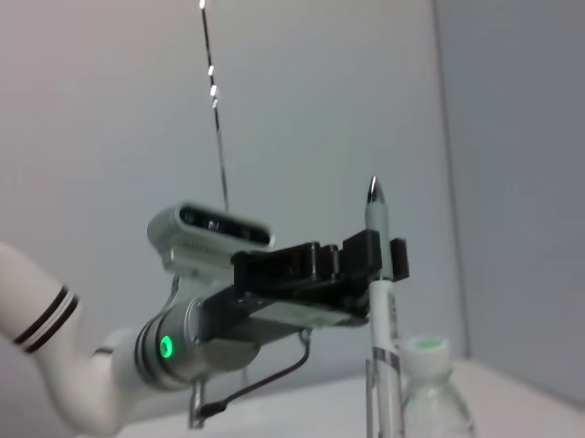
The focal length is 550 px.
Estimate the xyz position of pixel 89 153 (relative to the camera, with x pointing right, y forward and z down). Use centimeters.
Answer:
(-29.3, 78.0, -9.4)

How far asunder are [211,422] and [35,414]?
24.2cm

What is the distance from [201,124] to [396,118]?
29.6 centimetres

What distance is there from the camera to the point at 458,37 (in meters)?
0.804

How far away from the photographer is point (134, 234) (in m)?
0.794

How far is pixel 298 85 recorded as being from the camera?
832 mm

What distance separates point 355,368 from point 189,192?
37.1cm

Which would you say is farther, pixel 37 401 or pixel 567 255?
pixel 37 401

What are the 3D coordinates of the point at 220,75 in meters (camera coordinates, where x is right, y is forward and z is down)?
(-0.115, 0.818, -0.214)

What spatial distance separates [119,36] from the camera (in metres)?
0.788

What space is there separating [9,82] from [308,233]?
1.524 ft

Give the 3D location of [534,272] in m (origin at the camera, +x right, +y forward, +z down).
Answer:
(0.300, 0.711, 0.066)

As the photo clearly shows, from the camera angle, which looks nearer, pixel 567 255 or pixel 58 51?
pixel 567 255

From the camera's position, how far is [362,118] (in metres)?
0.847

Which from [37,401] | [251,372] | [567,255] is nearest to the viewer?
[567,255]

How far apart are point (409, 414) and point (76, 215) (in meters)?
0.578

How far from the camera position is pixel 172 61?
0.802m

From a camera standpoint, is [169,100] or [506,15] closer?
[506,15]

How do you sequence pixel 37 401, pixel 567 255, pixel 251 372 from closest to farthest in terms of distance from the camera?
pixel 567 255 < pixel 37 401 < pixel 251 372

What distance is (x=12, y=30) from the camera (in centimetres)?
75.7

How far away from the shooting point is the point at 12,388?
74.1 cm

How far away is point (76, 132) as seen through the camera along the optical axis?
777mm

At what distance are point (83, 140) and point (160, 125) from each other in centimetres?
10.6
